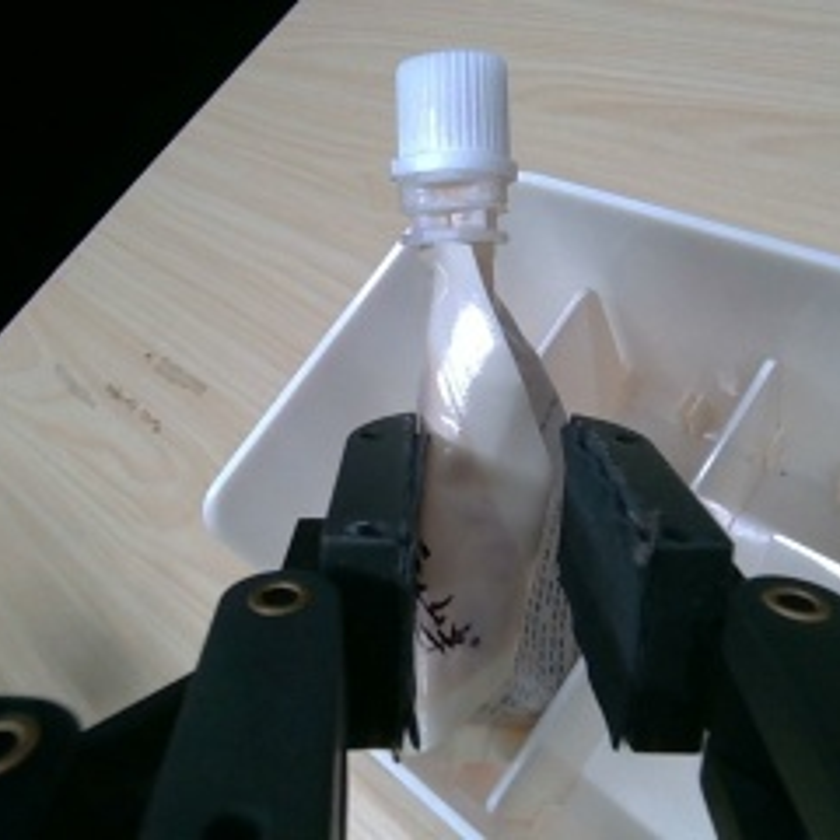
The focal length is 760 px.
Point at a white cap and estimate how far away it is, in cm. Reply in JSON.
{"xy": [463, 148], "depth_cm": 10.1}
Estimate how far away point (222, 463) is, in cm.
31.9
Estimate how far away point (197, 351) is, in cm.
35.7
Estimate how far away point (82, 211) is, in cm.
48.3
